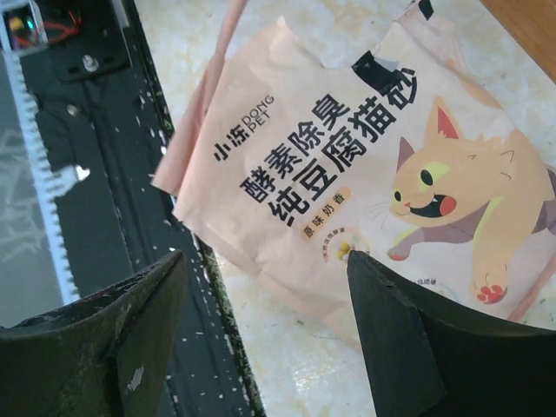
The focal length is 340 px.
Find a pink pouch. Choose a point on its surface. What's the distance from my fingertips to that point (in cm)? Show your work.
Where the fingertips would meet: at (269, 257), depth ~ 14.9 cm
Pink pouch: at (300, 164), depth ~ 25.7 cm
Ahead = object depth - fingertip depth = 25.7 - 14.9 = 10.8 cm
Right of the fingertips ~ 2.0 cm
Down from the fingertips ~ -5.5 cm
Distance = sqrt(ahead**2 + right**2 + down**2) = sqrt(10.8**2 + 2.0**2 + (-5.5)**2) = 12.3 cm
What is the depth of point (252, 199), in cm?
25.1
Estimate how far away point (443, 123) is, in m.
0.247
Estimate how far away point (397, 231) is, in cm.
25.7
